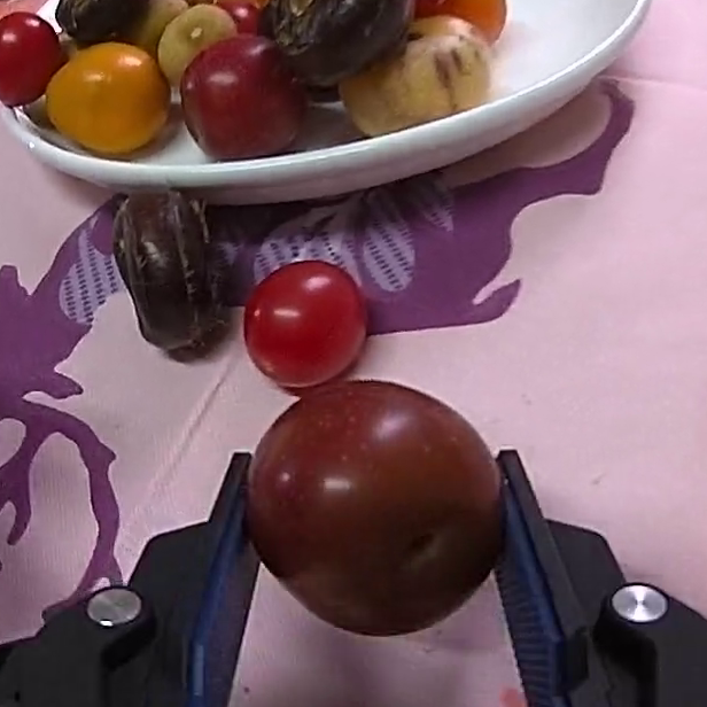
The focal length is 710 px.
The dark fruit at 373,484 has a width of 1.5 inches.
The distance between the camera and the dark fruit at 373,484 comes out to 3.6 inches.
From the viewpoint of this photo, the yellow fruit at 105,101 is 8.2 inches away.
